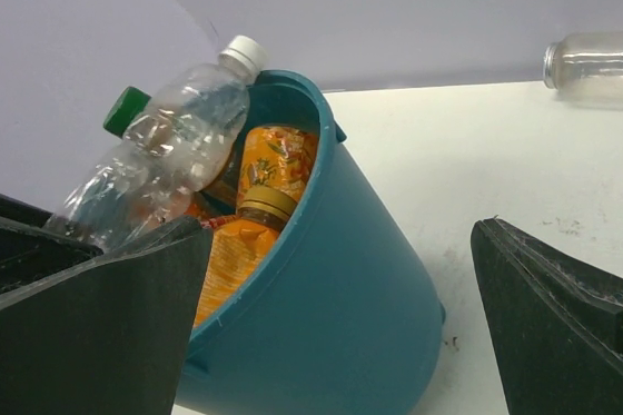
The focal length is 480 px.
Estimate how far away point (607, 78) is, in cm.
52.4
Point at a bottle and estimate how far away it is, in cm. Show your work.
Pixel: (613, 70)
Opposite edges: (612, 32), (612, 107)
Span in the image = 107 - 32 = 75 px
Actual span ≈ 8.1 cm
Distance from the camera = focal length · actual span / span in the image = 480 · 8.1 / 75 = 51.8 cm
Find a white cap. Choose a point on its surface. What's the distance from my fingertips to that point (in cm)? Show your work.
Where the fingertips would meet: pixel (339, 226), depth ≈ 14.9 cm
White cap: pixel (243, 50), depth ≈ 35.8 cm
Ahead = object depth - fingertip depth = 35.8 - 14.9 = 20.9 cm
Right of the fingertips ≈ -7.6 cm
Down from the fingertips ≈ -10.5 cm
Distance = √(ahead² + right² + down²) = √(20.9² + (-7.6)² + (-10.5)²) = 24.6 cm
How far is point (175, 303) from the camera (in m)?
0.122
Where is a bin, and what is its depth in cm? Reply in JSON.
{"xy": [312, 356], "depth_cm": 28.8}
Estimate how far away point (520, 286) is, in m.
0.111
